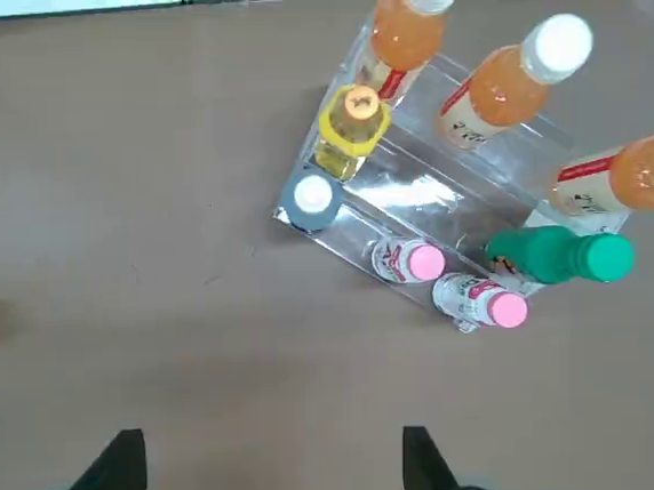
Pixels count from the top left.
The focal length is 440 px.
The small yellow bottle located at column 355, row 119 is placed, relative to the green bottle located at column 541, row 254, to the left in this shot.
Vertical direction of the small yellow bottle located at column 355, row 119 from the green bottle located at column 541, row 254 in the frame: up
